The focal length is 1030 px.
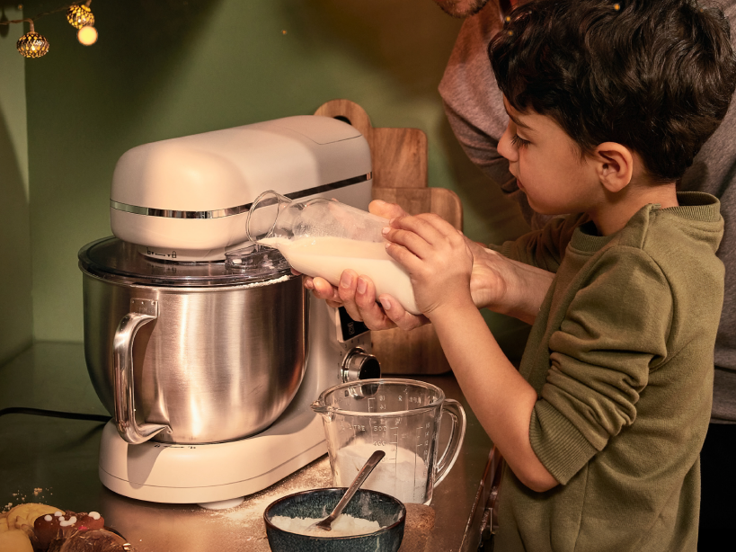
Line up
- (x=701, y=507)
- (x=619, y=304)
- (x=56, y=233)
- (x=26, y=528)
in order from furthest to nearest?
(x=56, y=233)
(x=701, y=507)
(x=26, y=528)
(x=619, y=304)

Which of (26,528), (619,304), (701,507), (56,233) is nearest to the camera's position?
(619,304)

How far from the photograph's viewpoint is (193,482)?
3.57 feet

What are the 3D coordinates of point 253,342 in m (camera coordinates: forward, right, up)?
(1.07, -0.12, -0.07)

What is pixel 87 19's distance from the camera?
1170 millimetres

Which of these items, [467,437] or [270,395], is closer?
[270,395]

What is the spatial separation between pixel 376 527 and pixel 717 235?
404 millimetres

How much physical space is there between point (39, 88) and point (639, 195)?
108 centimetres

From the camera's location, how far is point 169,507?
112cm

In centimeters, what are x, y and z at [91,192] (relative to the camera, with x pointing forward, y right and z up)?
(169, -44, 13)

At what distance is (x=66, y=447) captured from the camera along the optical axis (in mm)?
1323

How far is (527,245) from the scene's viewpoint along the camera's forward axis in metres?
1.26

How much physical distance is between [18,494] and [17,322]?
573 mm

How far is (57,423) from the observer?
1406mm

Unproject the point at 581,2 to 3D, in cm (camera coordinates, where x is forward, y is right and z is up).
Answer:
(89, 19, 24)

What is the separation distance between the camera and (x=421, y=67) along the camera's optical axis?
5.07ft

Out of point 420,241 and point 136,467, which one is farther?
point 136,467

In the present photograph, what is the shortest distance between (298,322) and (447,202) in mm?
498

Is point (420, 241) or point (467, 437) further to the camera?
point (467, 437)

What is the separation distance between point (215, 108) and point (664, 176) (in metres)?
0.88

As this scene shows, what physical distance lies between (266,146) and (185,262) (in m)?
0.15

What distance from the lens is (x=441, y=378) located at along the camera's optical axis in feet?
5.02

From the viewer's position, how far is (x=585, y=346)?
0.82 meters
